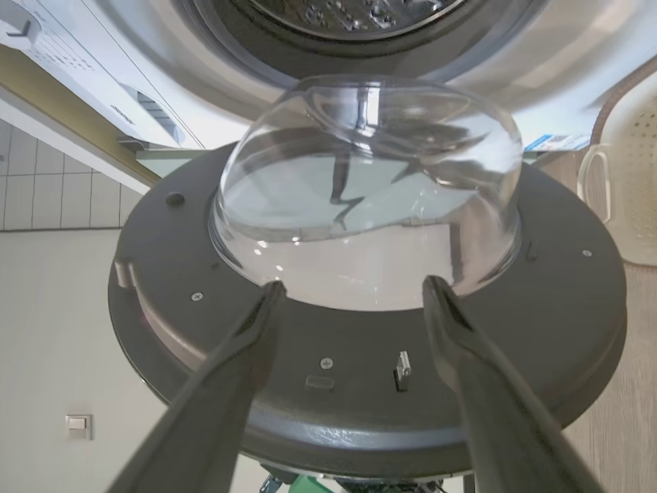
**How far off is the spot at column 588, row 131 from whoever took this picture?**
I'd estimate 467 mm.

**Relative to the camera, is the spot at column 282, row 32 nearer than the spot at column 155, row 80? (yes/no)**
Yes.

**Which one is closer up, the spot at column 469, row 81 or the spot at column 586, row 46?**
the spot at column 586, row 46

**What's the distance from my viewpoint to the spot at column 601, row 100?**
I'd say 378 mm.

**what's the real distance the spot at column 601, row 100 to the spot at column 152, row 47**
It's about 526 mm.

